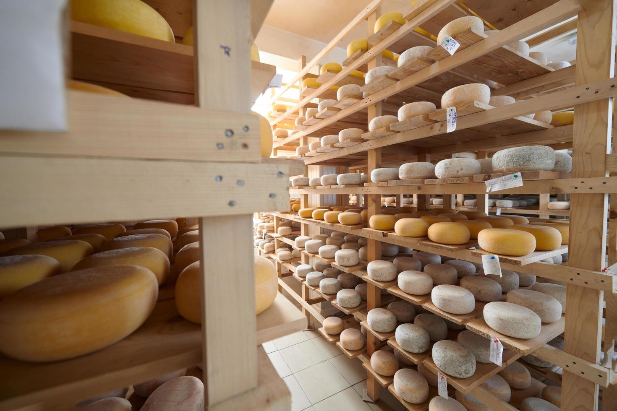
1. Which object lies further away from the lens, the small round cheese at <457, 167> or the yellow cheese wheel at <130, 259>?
That's the small round cheese.
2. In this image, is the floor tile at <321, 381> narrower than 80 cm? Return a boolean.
True
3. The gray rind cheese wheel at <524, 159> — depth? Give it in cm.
Roughly 111.2 cm.
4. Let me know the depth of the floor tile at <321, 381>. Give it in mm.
That's 2064 mm.
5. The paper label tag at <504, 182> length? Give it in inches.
That's around 5.8 in.
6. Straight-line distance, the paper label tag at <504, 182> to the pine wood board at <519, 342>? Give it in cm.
About 64.8 cm, straight-line.
